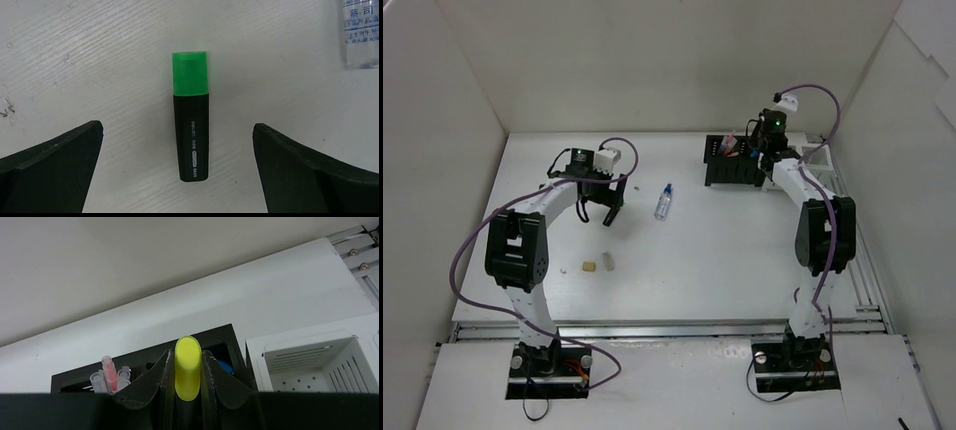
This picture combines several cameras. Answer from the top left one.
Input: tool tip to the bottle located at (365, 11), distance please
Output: The fingertips are 15.5 centimetres from the bottle located at (365, 11).
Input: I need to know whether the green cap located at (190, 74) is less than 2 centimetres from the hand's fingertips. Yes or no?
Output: No
